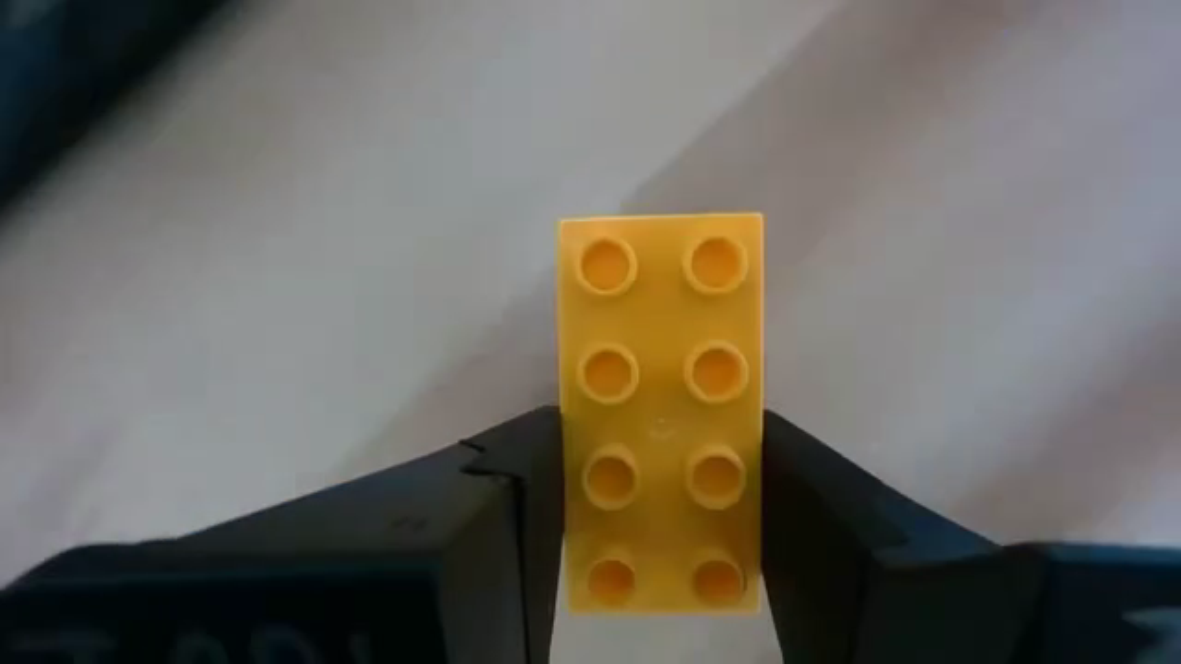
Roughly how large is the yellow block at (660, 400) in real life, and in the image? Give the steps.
Real span ≈ 6.5 cm
Edges: (660, 216), (660, 611)
Apparent span = 611 - 216 = 395 px
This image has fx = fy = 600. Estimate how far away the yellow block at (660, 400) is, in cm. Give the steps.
Distance from the camera = focal length · real span / apparent span = 600 · 6.5 / 395 = 9.9 cm
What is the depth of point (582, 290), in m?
0.097
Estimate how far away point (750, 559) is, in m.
0.097
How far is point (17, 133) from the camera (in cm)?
13.9
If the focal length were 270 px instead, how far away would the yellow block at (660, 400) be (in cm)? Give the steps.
Distance from the camera = focal length · real span / apparent span = 270 · 6.5 / 395 = 4.4 cm
